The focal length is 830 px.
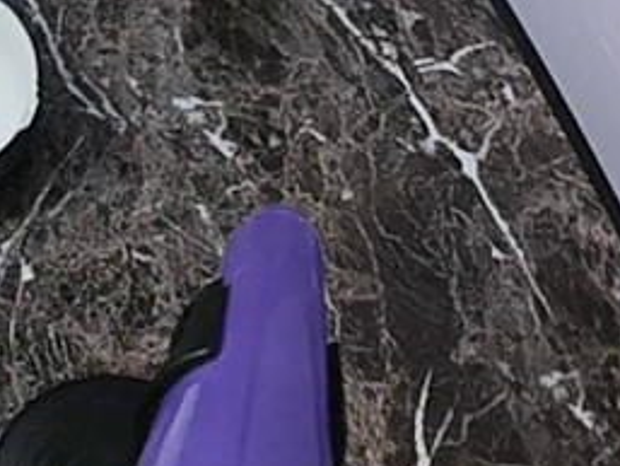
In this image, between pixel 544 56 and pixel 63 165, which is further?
pixel 544 56

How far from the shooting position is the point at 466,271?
453 mm

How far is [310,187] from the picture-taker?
43.9cm

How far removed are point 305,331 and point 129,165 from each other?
247mm

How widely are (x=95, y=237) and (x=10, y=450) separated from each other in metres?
0.112

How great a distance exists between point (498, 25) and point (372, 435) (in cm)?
29.3

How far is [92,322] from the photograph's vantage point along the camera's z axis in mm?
371

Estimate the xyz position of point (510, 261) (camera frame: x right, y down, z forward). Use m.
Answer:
(0.114, 0.018, 0.466)

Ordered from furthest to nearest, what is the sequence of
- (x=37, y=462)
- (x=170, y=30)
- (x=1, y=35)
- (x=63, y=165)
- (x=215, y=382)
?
(x=170, y=30) > (x=63, y=165) > (x=1, y=35) > (x=37, y=462) > (x=215, y=382)

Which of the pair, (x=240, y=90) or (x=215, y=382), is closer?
(x=215, y=382)

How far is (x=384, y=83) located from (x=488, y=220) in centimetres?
10.2

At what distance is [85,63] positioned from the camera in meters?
0.421

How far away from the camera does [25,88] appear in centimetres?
33.7

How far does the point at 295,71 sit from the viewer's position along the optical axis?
0.466 meters

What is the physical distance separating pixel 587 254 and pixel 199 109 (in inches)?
9.75

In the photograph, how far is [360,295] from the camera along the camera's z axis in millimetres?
424

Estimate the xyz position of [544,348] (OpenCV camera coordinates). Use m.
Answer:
(0.131, 0.066, 0.450)

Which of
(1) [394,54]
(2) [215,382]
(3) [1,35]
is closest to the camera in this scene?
(2) [215,382]

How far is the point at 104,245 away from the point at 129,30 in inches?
5.07

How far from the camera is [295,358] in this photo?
0.550 ft

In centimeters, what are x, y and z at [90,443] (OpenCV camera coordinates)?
(-9.0, 8.9, 33.2)

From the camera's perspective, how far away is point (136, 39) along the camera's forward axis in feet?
1.436

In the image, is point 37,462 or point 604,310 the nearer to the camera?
point 37,462
